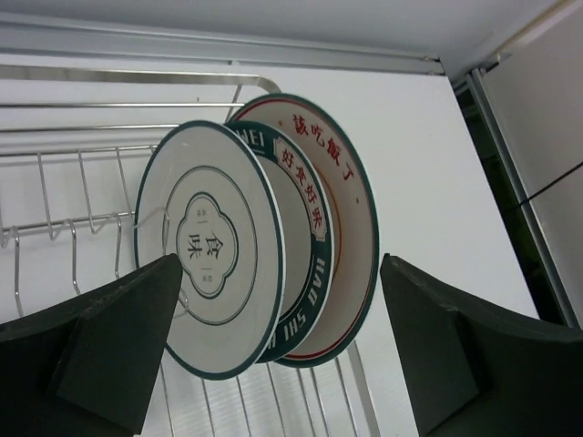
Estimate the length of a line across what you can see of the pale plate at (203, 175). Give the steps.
Actual span ≈ 15.9 cm
Opposite edges: (209, 122), (209, 378)
Span in the image = 378 − 122 = 256 px
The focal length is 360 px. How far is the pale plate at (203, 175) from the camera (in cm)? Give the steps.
Depth = focal length × actual span / span in the image = 360 × 15.9 / 256 = 22.4 cm
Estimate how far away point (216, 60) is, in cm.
42.8
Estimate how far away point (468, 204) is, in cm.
55.3
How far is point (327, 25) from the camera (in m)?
0.512
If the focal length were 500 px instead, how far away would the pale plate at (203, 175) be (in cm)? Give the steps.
Depth = focal length × actual span / span in the image = 500 × 15.9 / 256 = 31.1 cm
